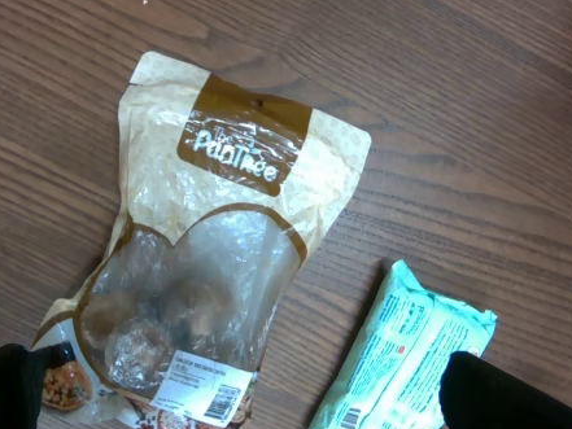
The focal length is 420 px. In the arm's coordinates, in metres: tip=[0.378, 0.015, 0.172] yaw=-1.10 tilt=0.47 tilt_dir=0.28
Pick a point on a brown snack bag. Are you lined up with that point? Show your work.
Brown snack bag: at (243, 162)
Where the gripper would land: (211, 281)
Error right in the picture: about 0.019 m
Error up in the picture: about 0.070 m
Picture right, in the arm's axes = (cos(yaw), sin(yaw)) = (cos(-1.10), sin(-1.10)) = (0.454, -0.891)
Picture up, in the arm's axes = (-sin(yaw), cos(yaw)) = (0.891, 0.454)
Move = error right * picture right + error up * picture up = 0.019 * (0.454, -0.891) + 0.070 * (0.891, 0.454) = (0.071, 0.015) m
Goal = tip + move = (0.378, 0.015) + (0.071, 0.015) = (0.449, 0.030) m
Length of the move = sqrt(0.071^2 + 0.015^2) = 0.073 m
Lined up (within 0.02 m)? 0.073 >= 0.02, so no
